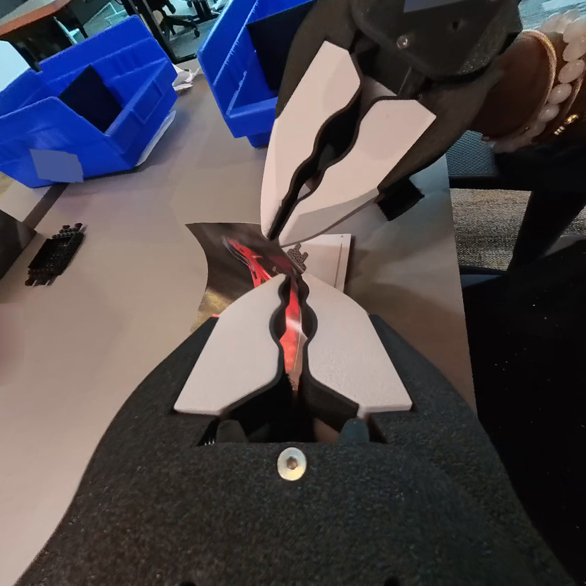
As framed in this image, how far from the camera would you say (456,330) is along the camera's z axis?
163mm

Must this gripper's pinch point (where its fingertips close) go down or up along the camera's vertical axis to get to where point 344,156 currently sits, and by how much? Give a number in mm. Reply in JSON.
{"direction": "up", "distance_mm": 56}

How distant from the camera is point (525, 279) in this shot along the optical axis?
227mm

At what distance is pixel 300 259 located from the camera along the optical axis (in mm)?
219

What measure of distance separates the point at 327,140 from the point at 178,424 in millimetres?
135

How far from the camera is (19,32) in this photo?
1575 mm

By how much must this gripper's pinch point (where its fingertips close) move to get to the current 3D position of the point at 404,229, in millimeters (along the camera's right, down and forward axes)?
(95, -46, 64)

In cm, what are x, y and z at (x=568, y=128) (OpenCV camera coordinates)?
(19.8, -11.8, 17.7)

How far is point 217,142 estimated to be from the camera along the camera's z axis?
356mm

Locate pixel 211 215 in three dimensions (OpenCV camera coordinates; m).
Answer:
(-0.094, -0.090, 0.284)

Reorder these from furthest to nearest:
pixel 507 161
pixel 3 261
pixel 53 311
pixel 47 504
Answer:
pixel 3 261 → pixel 53 311 → pixel 507 161 → pixel 47 504

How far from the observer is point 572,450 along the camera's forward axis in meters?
0.137

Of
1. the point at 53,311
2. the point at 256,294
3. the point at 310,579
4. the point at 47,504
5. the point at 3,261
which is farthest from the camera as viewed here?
the point at 3,261

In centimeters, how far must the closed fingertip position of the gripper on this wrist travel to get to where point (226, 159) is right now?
26.6

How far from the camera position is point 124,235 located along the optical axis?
31.0 centimetres

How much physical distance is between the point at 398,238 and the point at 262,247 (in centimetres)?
12.6

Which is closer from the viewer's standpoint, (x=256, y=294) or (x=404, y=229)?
(x=256, y=294)

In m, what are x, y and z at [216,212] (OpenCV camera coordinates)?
(-0.088, -0.093, 0.284)

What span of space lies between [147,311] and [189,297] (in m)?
0.046

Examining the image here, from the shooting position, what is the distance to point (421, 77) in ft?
0.367

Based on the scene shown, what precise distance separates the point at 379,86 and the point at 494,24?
47 millimetres

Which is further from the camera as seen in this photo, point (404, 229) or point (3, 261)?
point (3, 261)

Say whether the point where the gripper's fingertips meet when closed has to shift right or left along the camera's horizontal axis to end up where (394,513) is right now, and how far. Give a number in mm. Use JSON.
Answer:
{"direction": "right", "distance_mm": 18}

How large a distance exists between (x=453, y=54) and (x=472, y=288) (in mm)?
201

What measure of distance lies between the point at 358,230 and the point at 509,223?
1049 millimetres

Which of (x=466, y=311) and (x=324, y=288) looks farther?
(x=466, y=311)

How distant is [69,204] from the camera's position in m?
0.389
